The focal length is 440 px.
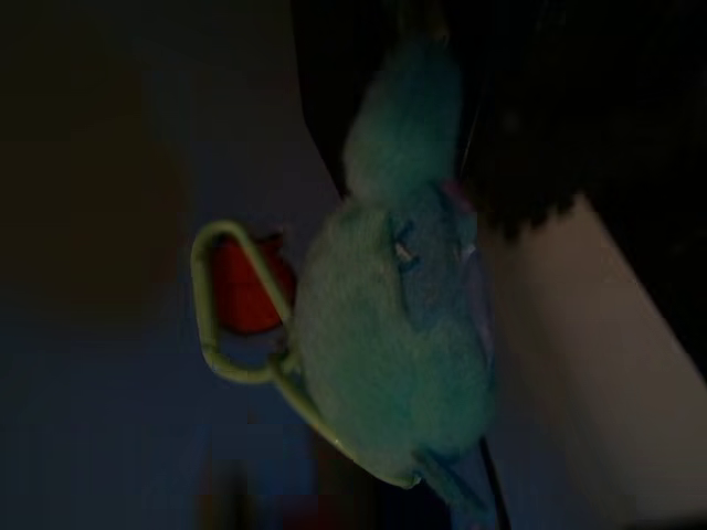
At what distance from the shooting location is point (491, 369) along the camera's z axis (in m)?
0.076
